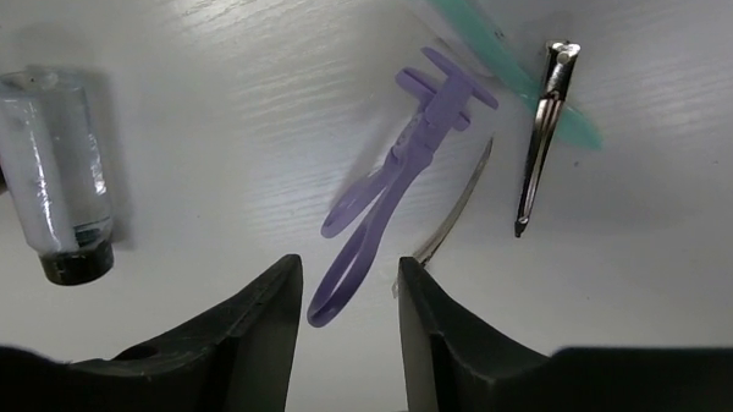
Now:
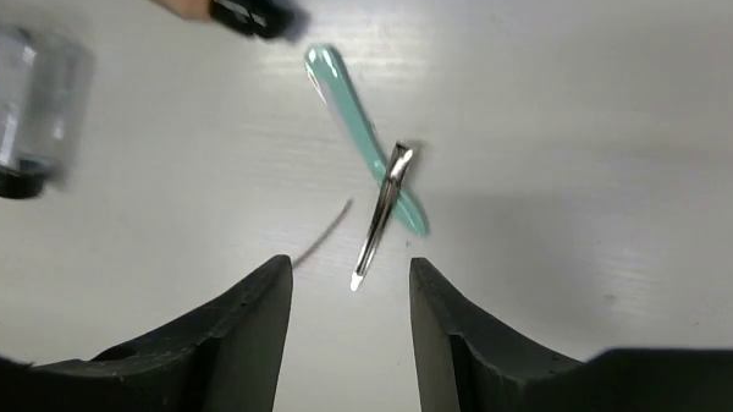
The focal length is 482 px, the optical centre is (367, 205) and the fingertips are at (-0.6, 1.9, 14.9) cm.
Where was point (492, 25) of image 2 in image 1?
out of view
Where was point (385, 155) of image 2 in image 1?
[529, 67]
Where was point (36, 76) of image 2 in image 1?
[50, 131]
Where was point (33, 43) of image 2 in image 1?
[27, 92]
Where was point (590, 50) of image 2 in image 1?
out of view
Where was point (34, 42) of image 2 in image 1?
[28, 90]
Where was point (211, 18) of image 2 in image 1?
out of view
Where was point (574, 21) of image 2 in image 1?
out of view
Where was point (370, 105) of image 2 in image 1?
[494, 9]
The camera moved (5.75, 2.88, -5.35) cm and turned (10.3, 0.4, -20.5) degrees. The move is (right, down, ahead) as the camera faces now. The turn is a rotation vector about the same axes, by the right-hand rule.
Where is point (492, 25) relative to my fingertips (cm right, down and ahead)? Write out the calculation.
Same point in image 1: out of view, so can't triangulate
Depth ≈ 20.7 cm
Right of the camera = (x - centre x) * depth / focal length = (492 - 367) * 20.7 / 482 = 5.4 cm
Down from the camera = (y - centre y) * depth / focal length = (25 - 205) * 20.7 / 482 = -7.7 cm
Offset = (right, down, depth) - fingertips = (5.4, -7.7, 20.7) - (-0.6, 1.9, 14.9) = (6.0, -9.6, 5.8) cm
If I closed now, would that point be between the fingertips? no
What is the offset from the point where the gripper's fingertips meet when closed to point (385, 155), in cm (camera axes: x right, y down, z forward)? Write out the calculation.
Same point in image 1: (529, 67)
Lens distortion: small
With the camera's turn undone = (529, 67) rotated by (-10.3, -0.4, 20.5) degrees = (544, 218)
Disparity in x = 544 - 385 = 159 px
Pixels from centre = 544 - 367 = 177 px
Depth = (focal length * move right - pixels from centre * move ahead) / disparity = (482 * 5.75 - 177 * (-5.35)) / 159 = (2771.5 - (-946.95)) / 159 = 3718.45 / 159 = 23.4 cm
Right of the camera = (x - centre x) * depth / focal length = (385 - 367) * 23.4 / 482 = 0.9 cm
Down from the camera = (y - centre y) * depth / focal length = (155 - 205) * 23.4 / 482 = -2.4 cm
Offset = (right, down, depth) - fingertips = (0.9, -2.4, 23.4) - (-0.6, 1.9, 14.9) = (1.5, -4.3, 8.5) cm
If I closed now, would that point be between the fingertips? no
